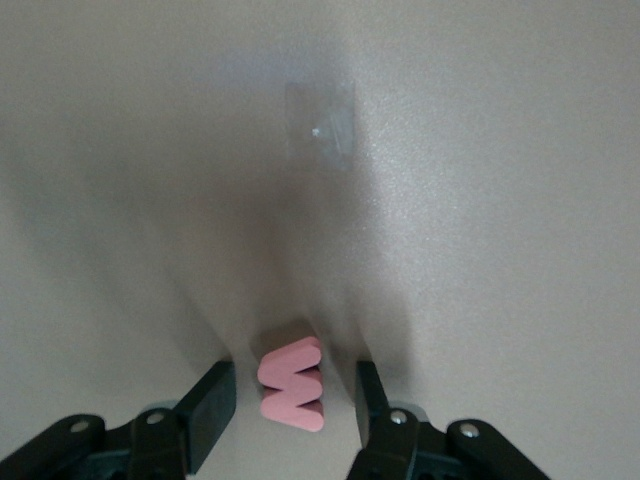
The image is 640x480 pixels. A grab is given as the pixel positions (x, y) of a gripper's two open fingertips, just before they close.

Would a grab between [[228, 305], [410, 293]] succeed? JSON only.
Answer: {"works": false, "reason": "misses"}

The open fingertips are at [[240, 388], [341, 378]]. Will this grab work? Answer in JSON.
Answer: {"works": true}

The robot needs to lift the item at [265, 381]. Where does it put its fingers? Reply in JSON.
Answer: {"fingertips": [[232, 383], [350, 379]]}

